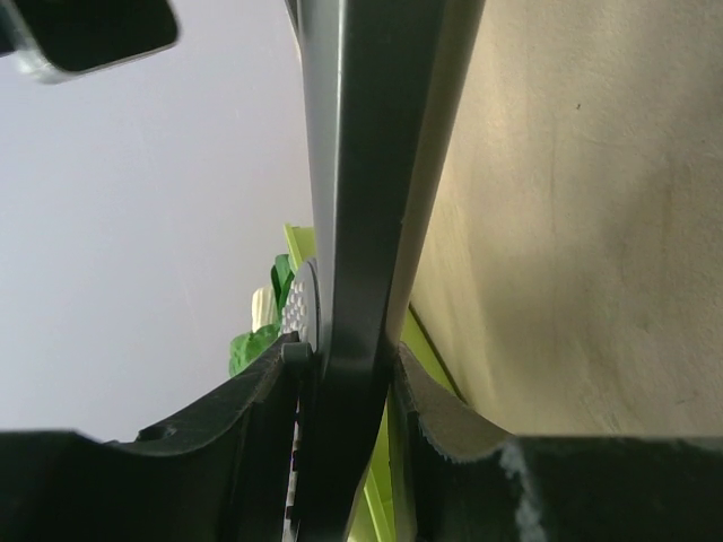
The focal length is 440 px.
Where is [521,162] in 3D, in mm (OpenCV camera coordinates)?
(56, -41, 161)

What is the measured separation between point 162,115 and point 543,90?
0.581 metres

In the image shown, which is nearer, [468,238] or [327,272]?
[327,272]

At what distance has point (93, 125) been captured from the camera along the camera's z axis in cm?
57.1

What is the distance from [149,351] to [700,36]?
2.218ft

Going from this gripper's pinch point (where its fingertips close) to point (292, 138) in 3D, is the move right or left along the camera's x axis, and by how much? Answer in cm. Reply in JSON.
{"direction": "left", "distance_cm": 10.2}

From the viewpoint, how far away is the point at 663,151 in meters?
0.104

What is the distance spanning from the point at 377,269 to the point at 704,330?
83 millimetres

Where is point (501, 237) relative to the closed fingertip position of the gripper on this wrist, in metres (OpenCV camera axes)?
(0.065, -0.040, 0.041)

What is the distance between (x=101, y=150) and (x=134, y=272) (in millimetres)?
167

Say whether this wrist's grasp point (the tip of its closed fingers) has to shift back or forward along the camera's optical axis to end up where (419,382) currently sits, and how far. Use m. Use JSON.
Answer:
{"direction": "back", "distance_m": 0.047}

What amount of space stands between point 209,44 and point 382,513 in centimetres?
60.7

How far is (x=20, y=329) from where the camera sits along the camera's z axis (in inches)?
22.94

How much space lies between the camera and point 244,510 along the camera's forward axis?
0.214 ft

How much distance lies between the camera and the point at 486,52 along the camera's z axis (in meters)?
0.166

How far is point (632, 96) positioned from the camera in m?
0.109

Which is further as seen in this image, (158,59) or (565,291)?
(158,59)

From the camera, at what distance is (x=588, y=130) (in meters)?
0.126

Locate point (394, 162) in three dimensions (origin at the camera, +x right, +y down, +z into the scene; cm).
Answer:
(0.4, -1.7, 6.8)

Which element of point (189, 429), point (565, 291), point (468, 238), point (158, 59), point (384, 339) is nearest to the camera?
point (189, 429)

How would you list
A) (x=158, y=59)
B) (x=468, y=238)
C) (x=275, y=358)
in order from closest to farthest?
(x=275, y=358)
(x=468, y=238)
(x=158, y=59)

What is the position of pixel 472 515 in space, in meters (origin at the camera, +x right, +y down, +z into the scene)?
(0.008, 0.020, 0.036)

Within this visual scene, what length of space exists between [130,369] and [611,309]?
65.2cm

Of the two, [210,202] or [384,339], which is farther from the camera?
[210,202]

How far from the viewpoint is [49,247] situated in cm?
57.8

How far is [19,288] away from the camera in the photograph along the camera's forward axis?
576mm

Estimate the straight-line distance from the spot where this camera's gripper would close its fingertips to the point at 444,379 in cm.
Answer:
17.2
